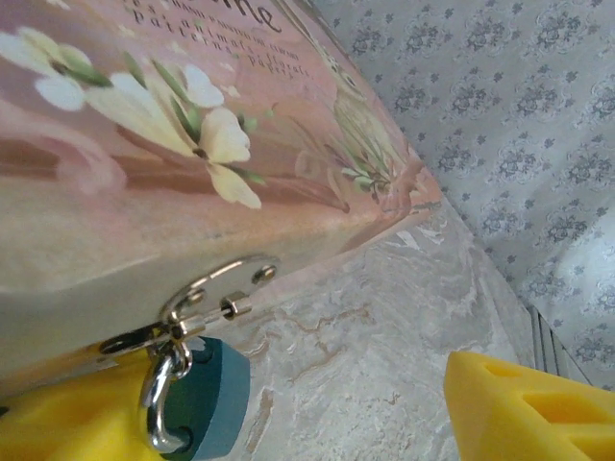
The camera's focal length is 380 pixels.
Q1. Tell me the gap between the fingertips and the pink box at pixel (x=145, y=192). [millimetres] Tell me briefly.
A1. Measured at the fingertips, my distance to the pink box at pixel (x=145, y=192) is 65 mm.

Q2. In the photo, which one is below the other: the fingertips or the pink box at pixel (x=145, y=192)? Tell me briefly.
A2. The fingertips appear below the pink box at pixel (x=145, y=192) in the photo.

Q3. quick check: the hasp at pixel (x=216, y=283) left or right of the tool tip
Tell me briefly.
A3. The hasp at pixel (x=216, y=283) is positioned to the gripper's left.

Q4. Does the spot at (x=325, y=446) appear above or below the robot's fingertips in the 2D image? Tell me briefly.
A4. The spot at (x=325, y=446) appears below the robot's fingertips in the 2D image.

